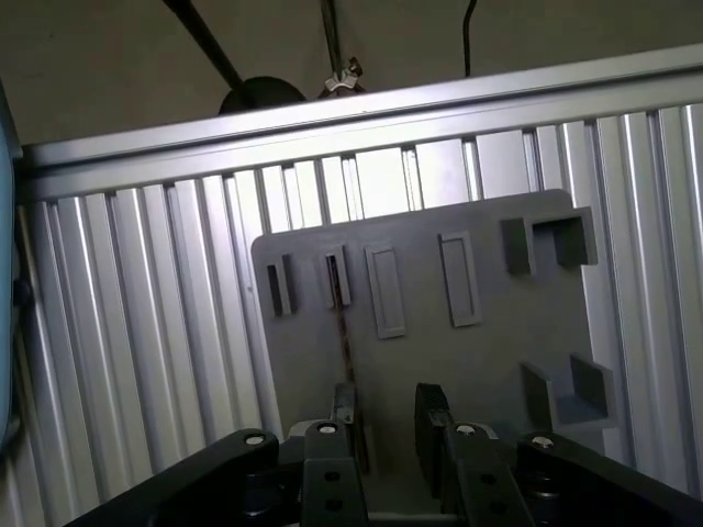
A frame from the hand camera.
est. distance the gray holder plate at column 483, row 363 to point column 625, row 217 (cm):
13.3
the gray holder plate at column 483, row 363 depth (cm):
27.9
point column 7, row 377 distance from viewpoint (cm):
26.0
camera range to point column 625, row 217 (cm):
28.1
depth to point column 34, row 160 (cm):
28.4
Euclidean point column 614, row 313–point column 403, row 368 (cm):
14.4
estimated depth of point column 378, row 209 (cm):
28.2
